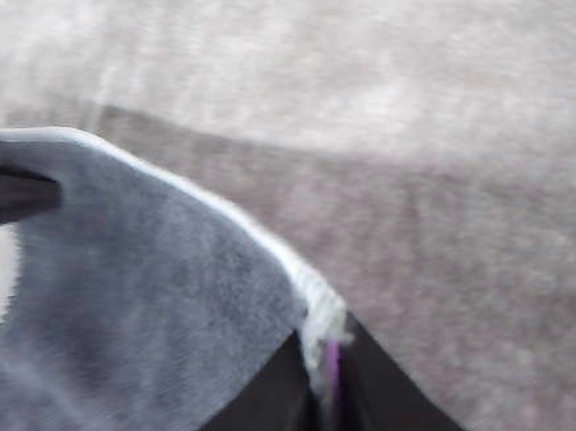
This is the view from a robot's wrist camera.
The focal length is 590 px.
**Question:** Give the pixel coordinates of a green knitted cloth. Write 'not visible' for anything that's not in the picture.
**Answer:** not visible

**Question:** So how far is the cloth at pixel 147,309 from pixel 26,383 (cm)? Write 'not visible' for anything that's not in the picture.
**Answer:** 8.2cm

